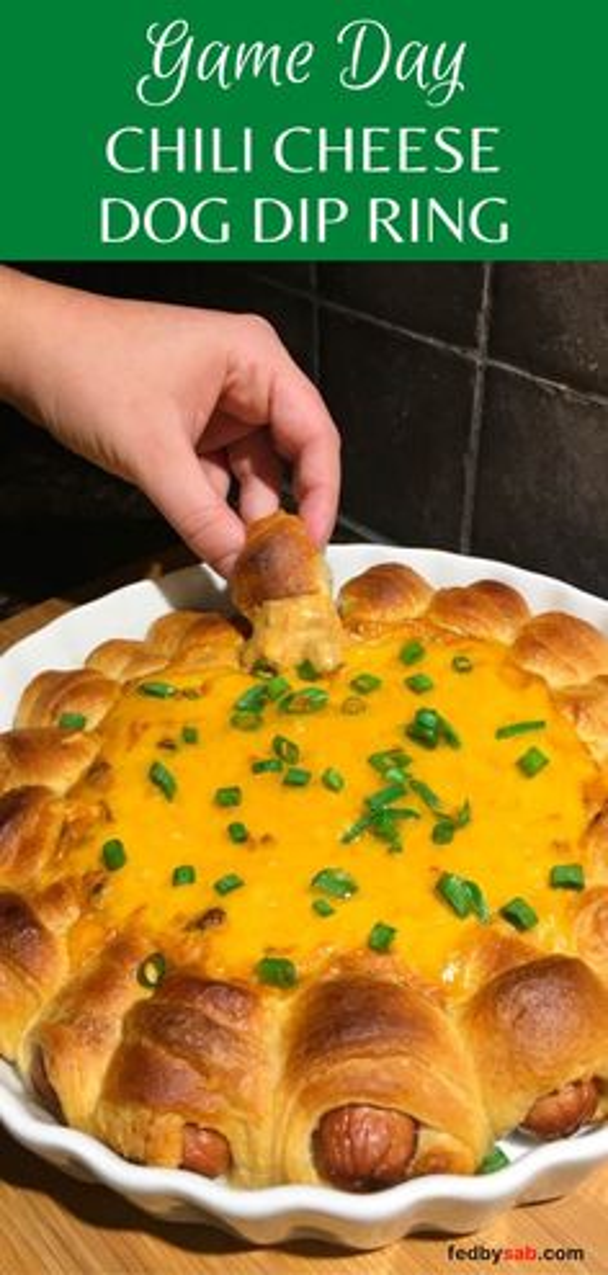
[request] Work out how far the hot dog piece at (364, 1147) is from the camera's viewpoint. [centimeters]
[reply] 47.8 centimeters
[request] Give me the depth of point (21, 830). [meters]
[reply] 0.556 meters
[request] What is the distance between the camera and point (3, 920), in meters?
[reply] 0.530 meters
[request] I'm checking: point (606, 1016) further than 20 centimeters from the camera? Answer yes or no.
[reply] yes
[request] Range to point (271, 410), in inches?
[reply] 26.2 inches
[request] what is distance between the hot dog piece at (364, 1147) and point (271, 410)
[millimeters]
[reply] 279 millimeters
